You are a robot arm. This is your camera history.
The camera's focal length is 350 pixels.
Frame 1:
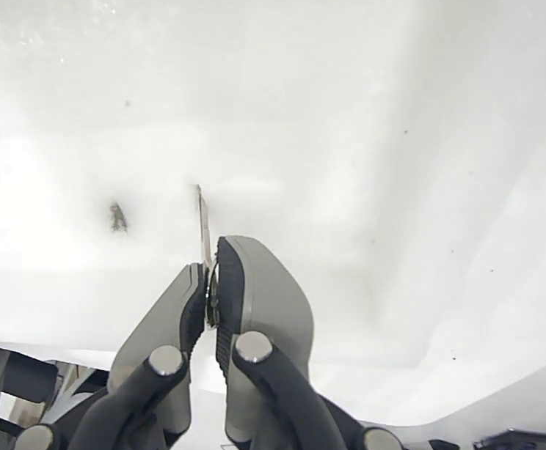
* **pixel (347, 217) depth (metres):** 0.240
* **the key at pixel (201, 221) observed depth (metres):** 0.243
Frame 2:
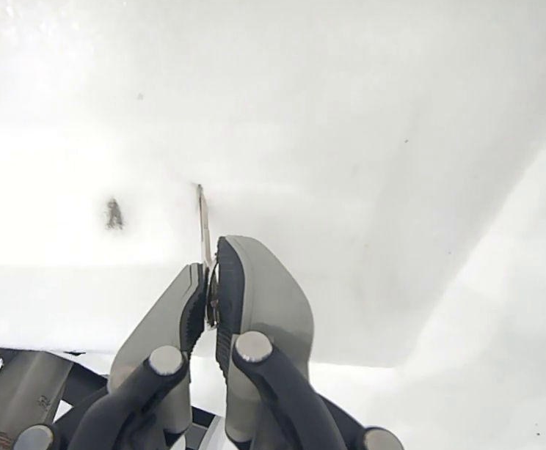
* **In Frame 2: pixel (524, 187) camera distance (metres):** 0.188
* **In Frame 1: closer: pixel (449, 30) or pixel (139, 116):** pixel (449, 30)
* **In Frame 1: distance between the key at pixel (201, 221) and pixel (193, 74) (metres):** 0.097
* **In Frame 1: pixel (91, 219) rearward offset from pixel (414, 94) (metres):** 0.067
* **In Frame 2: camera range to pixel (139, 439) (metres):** 0.066
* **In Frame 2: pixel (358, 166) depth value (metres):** 0.201
